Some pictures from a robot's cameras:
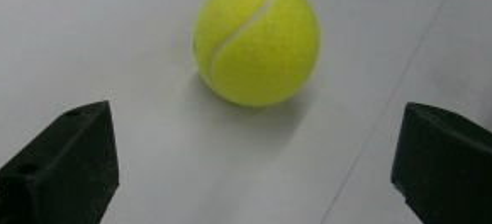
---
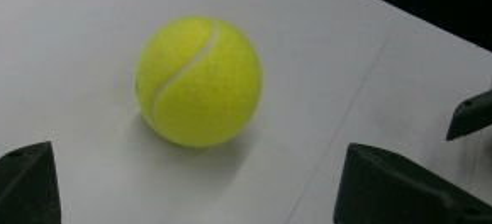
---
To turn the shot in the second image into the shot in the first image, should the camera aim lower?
yes

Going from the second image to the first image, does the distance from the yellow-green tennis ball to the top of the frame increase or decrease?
decrease

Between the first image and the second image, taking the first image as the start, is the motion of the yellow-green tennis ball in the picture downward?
yes

